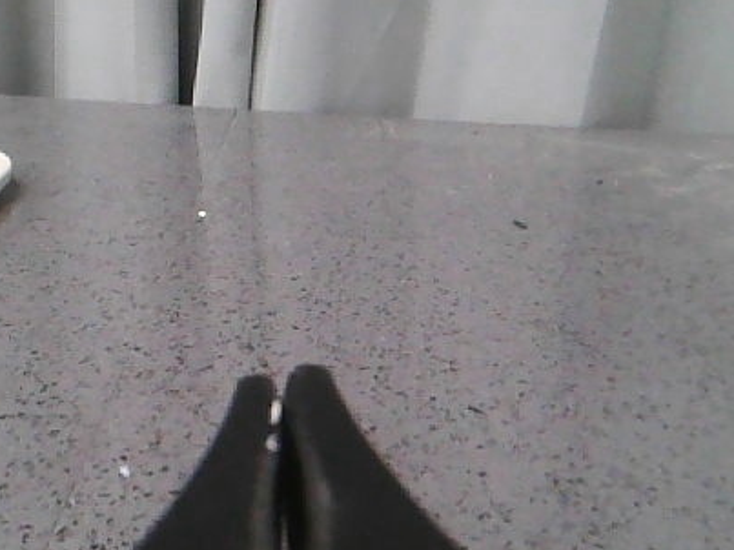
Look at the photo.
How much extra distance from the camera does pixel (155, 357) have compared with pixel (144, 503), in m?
Around 0.068 metres
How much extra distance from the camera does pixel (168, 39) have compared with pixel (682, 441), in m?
Around 0.311 metres
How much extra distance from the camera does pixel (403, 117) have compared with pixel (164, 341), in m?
Around 0.303 metres
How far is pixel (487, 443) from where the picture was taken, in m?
Around 0.295 metres
